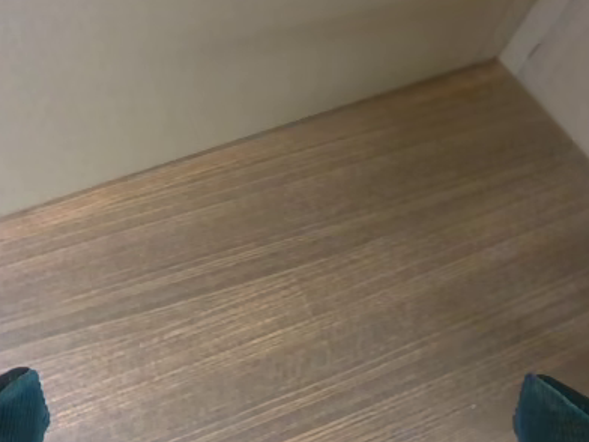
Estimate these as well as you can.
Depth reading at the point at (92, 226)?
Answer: 399 millimeters
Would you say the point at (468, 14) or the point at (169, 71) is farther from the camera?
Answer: The point at (468, 14)
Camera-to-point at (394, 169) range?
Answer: 458 millimeters
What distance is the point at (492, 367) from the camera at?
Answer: 375 millimeters
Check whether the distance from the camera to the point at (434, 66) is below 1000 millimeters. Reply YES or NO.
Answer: YES
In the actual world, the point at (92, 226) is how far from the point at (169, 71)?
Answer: 148 millimeters
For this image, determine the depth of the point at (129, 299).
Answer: 373 millimeters
